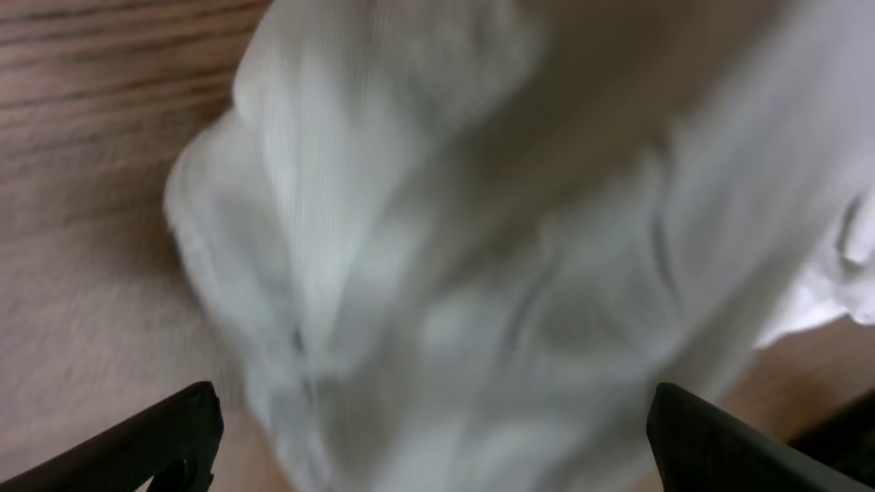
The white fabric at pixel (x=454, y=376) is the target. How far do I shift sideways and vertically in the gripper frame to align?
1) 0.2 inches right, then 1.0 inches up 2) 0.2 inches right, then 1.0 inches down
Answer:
2
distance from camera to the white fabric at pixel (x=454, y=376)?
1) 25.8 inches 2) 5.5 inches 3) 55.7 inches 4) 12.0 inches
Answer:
2
